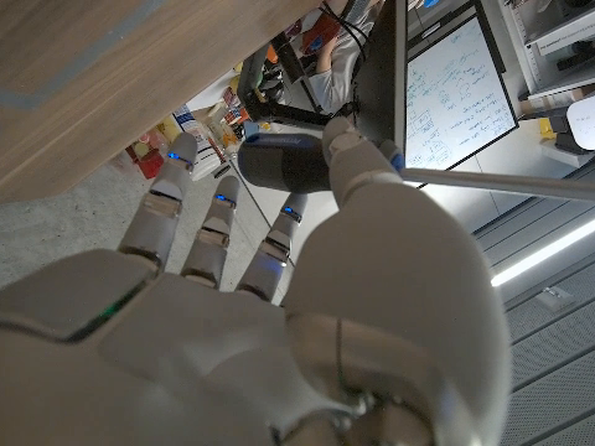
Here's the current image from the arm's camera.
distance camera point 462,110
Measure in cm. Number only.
196.1
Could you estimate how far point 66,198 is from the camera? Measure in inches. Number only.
22.3
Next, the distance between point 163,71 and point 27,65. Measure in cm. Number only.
16.6
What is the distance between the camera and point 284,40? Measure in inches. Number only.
22.1
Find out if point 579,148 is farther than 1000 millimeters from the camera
yes
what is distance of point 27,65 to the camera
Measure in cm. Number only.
24.8
